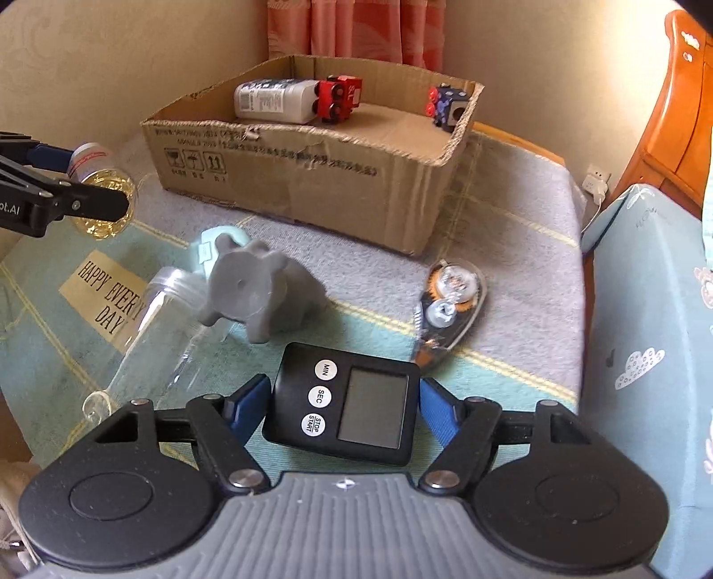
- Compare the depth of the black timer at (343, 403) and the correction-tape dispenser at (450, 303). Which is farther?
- the correction-tape dispenser
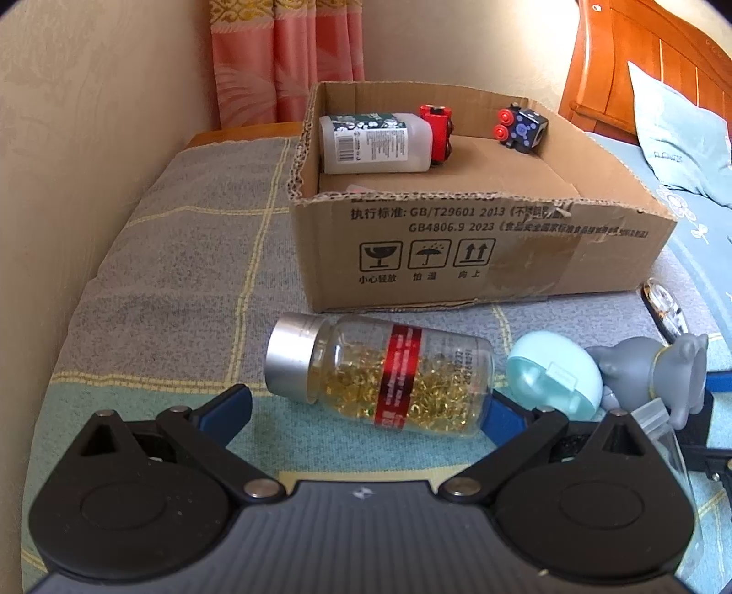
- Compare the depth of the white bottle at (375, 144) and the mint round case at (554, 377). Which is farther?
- the white bottle
